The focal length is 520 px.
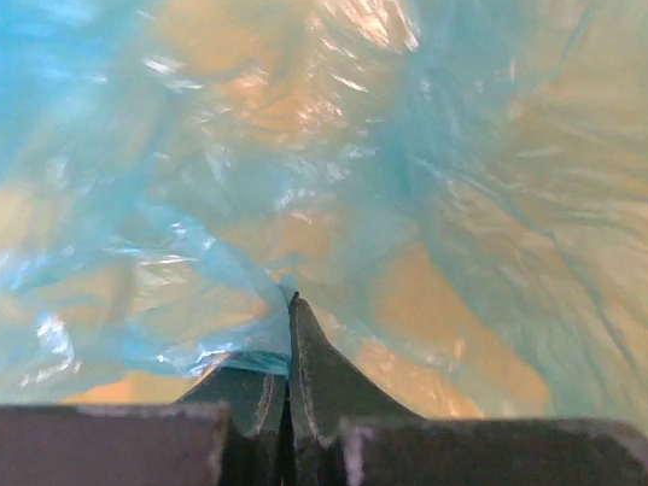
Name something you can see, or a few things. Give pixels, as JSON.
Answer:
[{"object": "bag", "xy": [260, 350]}]

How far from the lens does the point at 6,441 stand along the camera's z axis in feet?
0.101

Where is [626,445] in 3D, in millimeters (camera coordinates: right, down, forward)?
(19, 13, 33)

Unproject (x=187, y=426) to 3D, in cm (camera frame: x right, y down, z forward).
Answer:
(-0.9, 1.2, 3.3)

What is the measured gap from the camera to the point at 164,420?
0.112ft

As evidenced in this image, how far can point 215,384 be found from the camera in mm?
84

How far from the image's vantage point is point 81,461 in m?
0.030

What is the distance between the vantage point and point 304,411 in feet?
0.241

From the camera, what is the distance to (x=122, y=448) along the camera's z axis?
0.103 feet

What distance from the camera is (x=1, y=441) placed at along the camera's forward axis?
3.1cm

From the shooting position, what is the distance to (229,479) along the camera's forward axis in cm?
3.5
